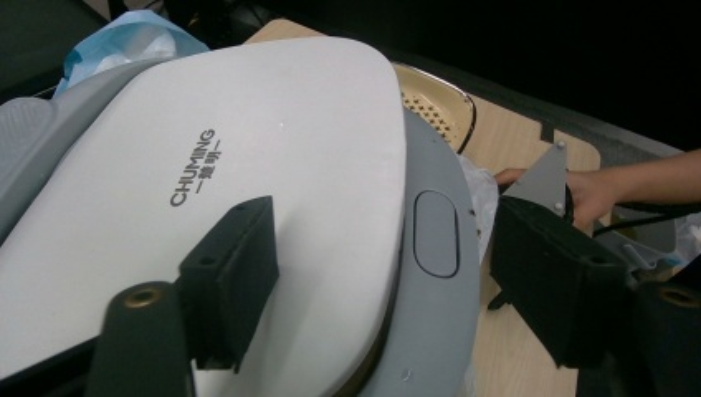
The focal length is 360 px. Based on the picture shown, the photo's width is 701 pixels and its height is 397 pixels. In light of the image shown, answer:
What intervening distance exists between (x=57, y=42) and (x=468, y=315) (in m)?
1.157

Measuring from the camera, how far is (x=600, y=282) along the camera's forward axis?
66 mm

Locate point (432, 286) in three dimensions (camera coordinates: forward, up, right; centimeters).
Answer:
(14.3, -3.5, 3.2)

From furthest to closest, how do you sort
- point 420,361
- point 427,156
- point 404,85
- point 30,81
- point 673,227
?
point 673,227
point 30,81
point 404,85
point 427,156
point 420,361

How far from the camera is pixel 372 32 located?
1612mm

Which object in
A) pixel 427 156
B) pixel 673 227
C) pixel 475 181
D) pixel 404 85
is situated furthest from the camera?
pixel 673 227

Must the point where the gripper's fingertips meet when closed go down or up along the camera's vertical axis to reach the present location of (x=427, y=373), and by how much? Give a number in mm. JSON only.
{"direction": "down", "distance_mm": 54}

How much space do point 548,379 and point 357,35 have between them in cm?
159.6

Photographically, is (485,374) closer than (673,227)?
Yes

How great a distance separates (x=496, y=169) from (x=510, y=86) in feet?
4.075

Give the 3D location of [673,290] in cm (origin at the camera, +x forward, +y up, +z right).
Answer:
(6.2, -1.6, 5.7)

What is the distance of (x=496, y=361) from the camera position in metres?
0.371

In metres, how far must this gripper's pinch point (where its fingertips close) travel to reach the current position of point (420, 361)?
0.055

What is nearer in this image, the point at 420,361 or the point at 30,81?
the point at 420,361

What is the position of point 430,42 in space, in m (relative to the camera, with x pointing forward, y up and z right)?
(1.546, 0.677, 0.345)

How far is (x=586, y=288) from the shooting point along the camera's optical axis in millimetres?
68

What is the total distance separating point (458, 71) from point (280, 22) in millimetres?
1151

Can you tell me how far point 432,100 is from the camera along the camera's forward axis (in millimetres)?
418

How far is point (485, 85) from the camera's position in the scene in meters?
1.608

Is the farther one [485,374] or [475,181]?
[485,374]

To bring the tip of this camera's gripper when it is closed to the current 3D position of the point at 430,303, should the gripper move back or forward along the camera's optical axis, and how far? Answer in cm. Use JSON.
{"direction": "forward", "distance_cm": 2.6}

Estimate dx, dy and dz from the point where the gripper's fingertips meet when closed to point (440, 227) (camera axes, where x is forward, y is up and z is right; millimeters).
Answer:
(45, -5, 30)

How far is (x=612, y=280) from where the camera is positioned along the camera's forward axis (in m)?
0.066

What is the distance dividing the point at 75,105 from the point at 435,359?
18.9 centimetres

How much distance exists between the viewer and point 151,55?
20.9 centimetres

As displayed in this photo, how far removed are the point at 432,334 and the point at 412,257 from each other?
0.100 feet

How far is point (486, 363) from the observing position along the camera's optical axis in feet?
1.211
